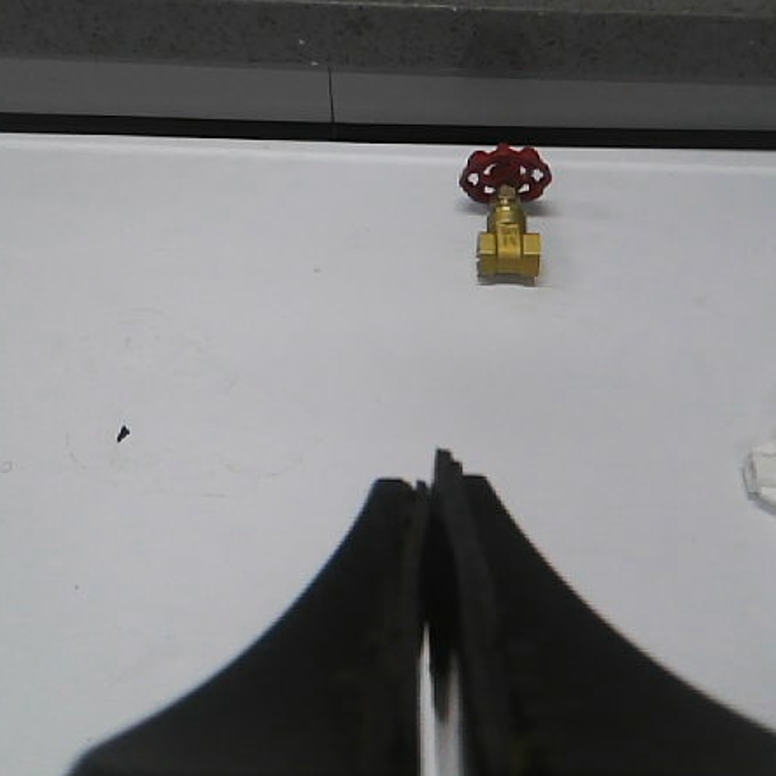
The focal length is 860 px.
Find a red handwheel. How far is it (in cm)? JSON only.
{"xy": [521, 169], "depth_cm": 49.4}
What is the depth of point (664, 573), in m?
0.366
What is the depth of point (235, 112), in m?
0.552
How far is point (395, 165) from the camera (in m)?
0.539
